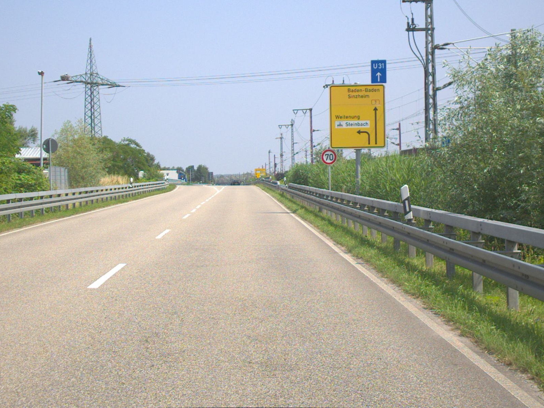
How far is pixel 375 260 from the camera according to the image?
19082 millimetres

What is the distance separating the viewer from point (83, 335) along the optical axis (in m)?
10.6

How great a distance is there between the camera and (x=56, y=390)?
26.3 feet

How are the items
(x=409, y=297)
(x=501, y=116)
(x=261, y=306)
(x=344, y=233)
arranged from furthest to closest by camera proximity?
(x=344, y=233) → (x=501, y=116) → (x=409, y=297) → (x=261, y=306)

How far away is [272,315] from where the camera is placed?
12.1 meters

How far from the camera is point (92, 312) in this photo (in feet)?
40.2

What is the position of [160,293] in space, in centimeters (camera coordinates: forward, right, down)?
(1404, -135, 108)

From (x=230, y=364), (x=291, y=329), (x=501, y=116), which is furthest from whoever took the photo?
(x=501, y=116)

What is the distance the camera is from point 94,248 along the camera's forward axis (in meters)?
21.5

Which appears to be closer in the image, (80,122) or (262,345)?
(262,345)

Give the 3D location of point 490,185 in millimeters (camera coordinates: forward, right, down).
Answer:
(21904, 4086, -348)

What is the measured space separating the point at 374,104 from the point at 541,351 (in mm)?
35377

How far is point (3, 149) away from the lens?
42.0m

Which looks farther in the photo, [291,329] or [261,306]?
[261,306]

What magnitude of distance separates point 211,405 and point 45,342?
10.1ft

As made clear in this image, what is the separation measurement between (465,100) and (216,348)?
12715mm

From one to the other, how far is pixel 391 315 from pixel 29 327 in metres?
3.69

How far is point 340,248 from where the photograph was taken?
2194 cm

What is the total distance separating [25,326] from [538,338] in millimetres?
4821

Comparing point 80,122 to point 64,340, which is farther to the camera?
point 80,122

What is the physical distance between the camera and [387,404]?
299 inches

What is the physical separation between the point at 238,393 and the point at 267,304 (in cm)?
511

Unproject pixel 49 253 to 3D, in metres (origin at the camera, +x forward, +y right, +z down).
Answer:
(20.48, -3.93, 0.87)
